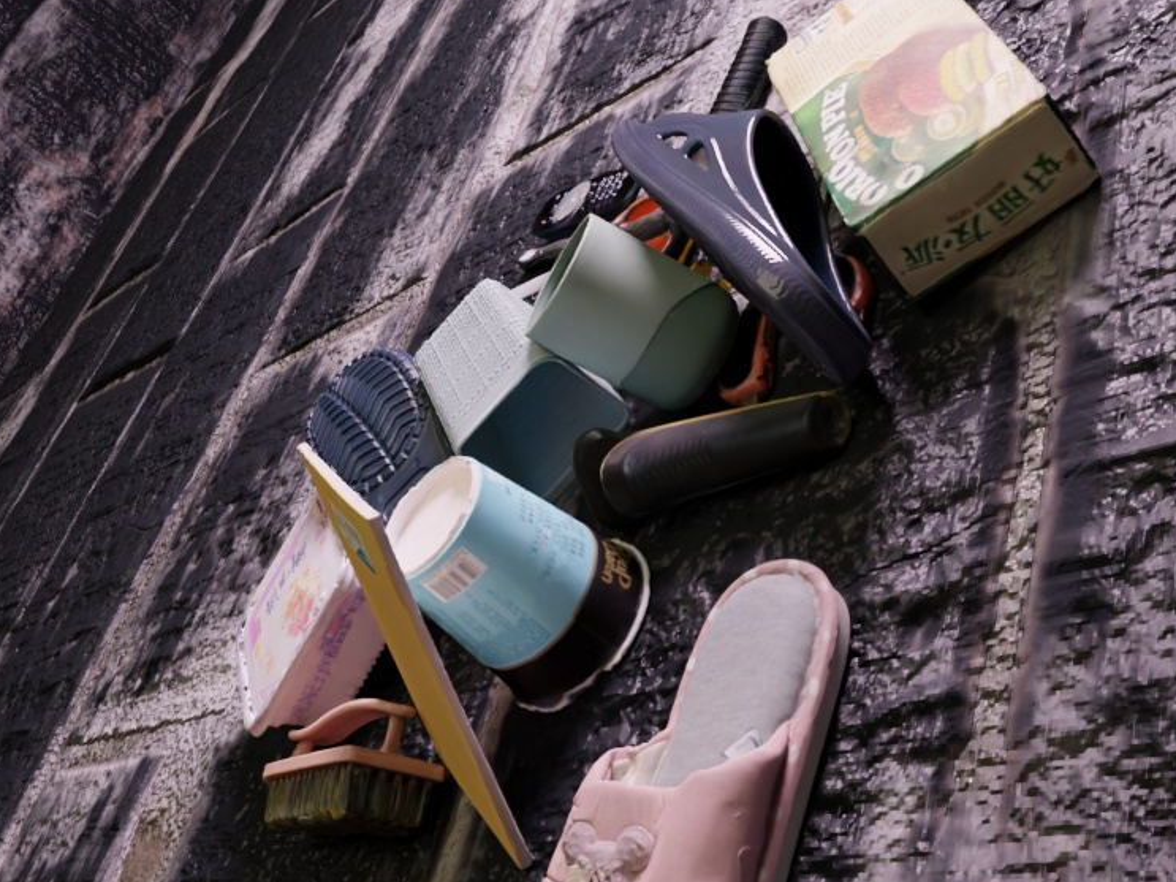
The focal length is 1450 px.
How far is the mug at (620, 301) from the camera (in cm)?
86.5
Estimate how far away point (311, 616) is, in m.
0.95
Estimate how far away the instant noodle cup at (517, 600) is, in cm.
79.5
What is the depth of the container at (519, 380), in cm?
93.1
